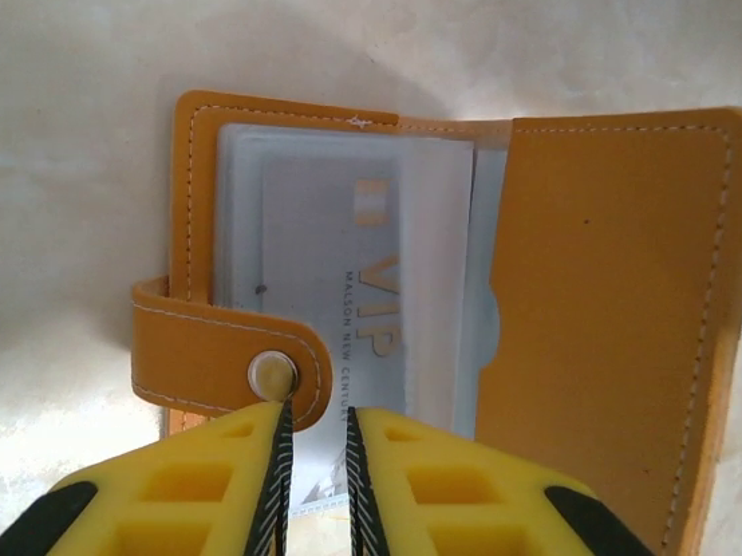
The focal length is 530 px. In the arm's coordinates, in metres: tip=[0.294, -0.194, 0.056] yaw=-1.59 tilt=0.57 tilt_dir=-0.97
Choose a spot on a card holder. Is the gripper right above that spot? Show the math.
Card holder: pixel (622, 264)
Going straight down, the gripper lands at: (309, 420)
Gap right in the picture: about 0.061 m
Gap up in the picture: about 0.027 m
Picture right, in the arm's axes = (cos(yaw), sin(yaw)) = (cos(-1.59), sin(-1.59)) = (-0.019, -1.000)
Picture up, in the arm's axes = (-sin(yaw), cos(yaw)) = (1.000, -0.019)
Move = gap right * picture right + gap up * picture up = 0.061 * (-0.019, -1.000) + 0.027 * (1.000, -0.019) = (0.026, -0.062) m
Goal = tip + move = (0.294, -0.194) + (0.026, -0.062) = (0.320, -0.256) m
Distance to move = sqrt(0.026^2 + (-0.062)^2) = 0.067 m
Lined up (within 0.02 m)? 0.067 >= 0.02, so no
